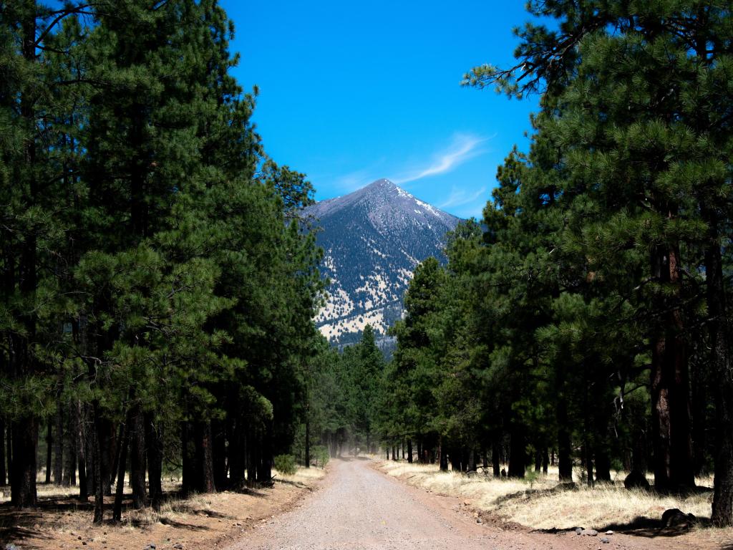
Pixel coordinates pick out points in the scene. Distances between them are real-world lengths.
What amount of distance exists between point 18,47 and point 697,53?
11078mm

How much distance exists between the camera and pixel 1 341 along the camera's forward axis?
12023mm

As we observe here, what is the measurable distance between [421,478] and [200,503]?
63.3 feet

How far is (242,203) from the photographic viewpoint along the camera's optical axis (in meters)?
16.6

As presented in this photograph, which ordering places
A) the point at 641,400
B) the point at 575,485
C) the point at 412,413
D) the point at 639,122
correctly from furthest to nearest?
the point at 412,413 → the point at 641,400 → the point at 575,485 → the point at 639,122

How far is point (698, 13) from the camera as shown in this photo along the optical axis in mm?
9953

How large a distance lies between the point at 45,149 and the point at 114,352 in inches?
184

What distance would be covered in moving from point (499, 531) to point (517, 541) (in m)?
2.00

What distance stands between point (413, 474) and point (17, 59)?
34.7m

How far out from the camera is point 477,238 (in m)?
31.7

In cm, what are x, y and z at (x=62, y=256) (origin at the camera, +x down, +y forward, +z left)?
(-36, 1212, 603)

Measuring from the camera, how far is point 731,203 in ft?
30.3

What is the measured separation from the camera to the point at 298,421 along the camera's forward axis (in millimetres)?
35625

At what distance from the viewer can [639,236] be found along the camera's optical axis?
9.32m

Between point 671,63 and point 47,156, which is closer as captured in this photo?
point 671,63

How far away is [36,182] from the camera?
1172cm

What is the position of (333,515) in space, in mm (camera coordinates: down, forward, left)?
(6335, 16109, 859)

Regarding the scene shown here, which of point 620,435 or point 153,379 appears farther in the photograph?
point 620,435

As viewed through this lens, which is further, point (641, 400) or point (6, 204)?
point (641, 400)

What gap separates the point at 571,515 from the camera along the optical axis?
12688 millimetres

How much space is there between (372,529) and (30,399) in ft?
23.3

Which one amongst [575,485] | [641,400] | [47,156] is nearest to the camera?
[47,156]

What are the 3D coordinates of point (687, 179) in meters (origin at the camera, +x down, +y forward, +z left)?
(-1.36, 8.66, -4.55)
